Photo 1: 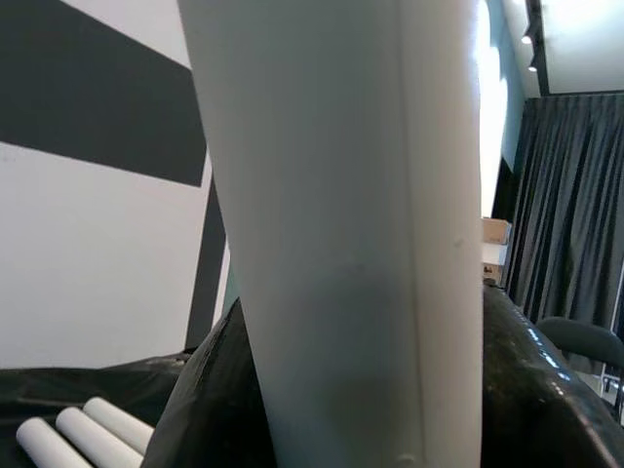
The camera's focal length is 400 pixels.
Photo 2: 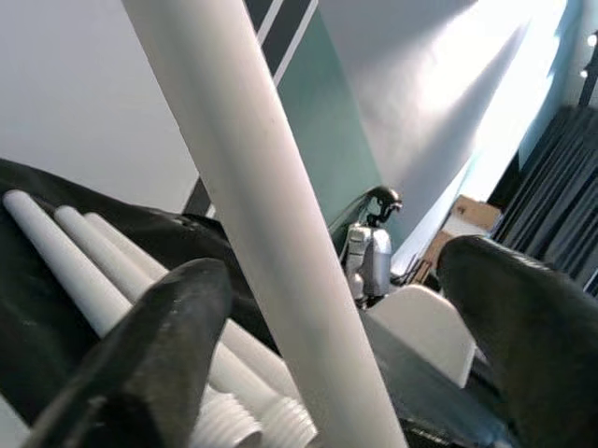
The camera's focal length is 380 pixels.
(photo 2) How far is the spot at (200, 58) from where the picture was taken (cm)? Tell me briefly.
Roughly 9.8 centimetres from the viewpoint.
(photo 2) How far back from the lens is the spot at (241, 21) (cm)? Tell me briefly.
Depth: 10.1 centimetres.
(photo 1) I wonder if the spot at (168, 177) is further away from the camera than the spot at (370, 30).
yes
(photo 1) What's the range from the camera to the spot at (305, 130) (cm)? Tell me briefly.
Roughly 5.1 centimetres from the viewpoint.
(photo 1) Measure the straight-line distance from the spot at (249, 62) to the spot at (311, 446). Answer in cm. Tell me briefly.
Somewhere around 5.4 centimetres.
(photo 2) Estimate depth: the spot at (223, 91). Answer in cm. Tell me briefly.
The depth is 9.8 centimetres.
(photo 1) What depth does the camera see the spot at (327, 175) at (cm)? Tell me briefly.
Depth: 5.2 centimetres.
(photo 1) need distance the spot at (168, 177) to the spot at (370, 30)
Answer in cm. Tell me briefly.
69.6 centimetres or so.
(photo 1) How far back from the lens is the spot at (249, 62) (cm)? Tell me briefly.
Around 5.1 centimetres.
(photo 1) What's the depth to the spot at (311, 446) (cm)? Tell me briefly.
Somewhere near 5.8 centimetres.
